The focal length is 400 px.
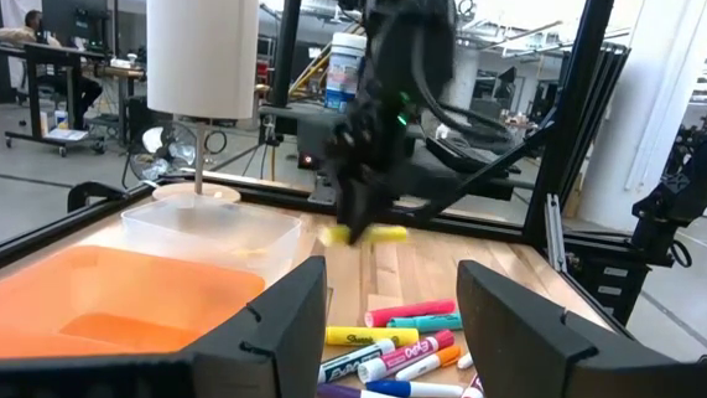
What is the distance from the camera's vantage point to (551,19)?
3874 millimetres

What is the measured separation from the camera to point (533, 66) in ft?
13.261

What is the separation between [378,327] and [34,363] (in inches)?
15.53

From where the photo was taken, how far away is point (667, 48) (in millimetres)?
3034

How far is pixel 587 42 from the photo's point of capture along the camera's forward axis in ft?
2.109

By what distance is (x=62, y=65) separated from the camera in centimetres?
342.8

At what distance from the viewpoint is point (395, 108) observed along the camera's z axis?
13.59 inches

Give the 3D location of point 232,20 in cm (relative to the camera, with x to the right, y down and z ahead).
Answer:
(-15.4, -22.6, 51.3)

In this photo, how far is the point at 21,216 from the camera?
2.223m

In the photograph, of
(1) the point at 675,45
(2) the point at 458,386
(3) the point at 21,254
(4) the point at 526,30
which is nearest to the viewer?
(2) the point at 458,386

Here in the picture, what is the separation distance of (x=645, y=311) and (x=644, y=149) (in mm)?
1692

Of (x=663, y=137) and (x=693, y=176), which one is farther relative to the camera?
(x=663, y=137)

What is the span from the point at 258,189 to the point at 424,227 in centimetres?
31.5

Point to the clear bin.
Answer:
(213,232)

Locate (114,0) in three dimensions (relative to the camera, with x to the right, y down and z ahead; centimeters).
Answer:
(-221.0, -183.2, 373.6)

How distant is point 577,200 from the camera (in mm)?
3638

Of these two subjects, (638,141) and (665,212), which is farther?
(638,141)

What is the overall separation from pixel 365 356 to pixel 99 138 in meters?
4.038
